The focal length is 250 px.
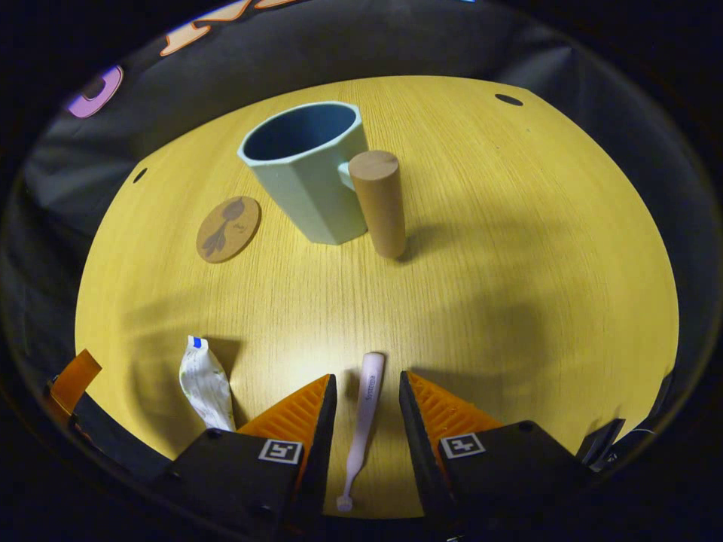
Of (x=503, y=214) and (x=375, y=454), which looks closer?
(x=375, y=454)

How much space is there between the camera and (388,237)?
0.421 ft

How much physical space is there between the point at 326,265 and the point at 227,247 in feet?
0.33

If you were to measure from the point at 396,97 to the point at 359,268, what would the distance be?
314mm

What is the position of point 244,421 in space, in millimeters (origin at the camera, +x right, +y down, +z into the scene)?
(-94, 135, 139)

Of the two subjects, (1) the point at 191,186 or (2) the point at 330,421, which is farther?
(1) the point at 191,186

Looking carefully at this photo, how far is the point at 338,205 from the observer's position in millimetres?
141

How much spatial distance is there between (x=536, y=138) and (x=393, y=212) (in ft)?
0.90

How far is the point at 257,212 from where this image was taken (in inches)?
8.10

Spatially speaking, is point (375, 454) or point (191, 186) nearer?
point (375, 454)

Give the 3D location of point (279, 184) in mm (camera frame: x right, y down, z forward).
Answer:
(-45, -54, 119)

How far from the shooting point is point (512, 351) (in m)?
0.13

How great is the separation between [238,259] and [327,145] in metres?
0.14

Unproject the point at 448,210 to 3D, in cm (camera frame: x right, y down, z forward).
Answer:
(6.8, -5.5, 17.6)

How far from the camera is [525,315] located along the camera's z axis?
0.14m

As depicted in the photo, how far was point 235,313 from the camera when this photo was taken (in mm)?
175

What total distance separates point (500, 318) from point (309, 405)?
0.13 m

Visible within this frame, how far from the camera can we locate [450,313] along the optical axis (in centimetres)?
14.7

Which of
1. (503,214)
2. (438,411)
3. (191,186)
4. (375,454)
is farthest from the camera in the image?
(191,186)

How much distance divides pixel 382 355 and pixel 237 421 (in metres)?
0.14

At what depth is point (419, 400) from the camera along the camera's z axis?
101 mm

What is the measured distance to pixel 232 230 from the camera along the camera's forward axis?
20.3 cm

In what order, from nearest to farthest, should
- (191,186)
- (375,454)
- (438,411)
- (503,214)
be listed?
(438,411) < (375,454) < (503,214) < (191,186)
